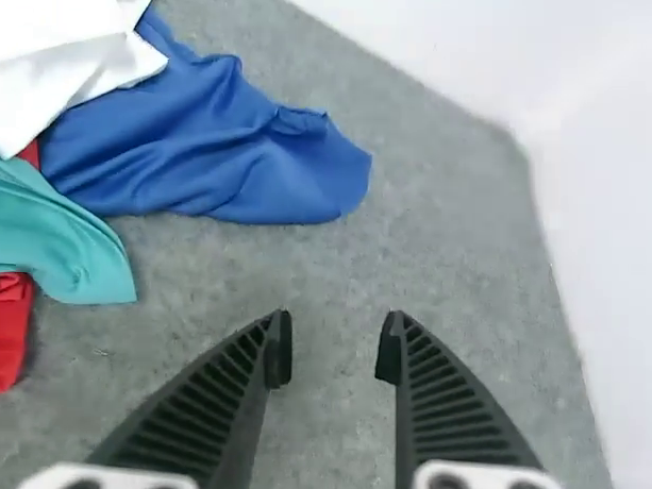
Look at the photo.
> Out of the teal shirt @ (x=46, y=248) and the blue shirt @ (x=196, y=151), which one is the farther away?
The blue shirt.
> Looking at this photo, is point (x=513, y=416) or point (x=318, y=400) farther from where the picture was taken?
Point (x=513, y=416) is the more distant one.
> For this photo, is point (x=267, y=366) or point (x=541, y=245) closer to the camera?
Closer: point (x=267, y=366)
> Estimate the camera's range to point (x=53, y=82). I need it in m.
Somewhere near 0.257 m.
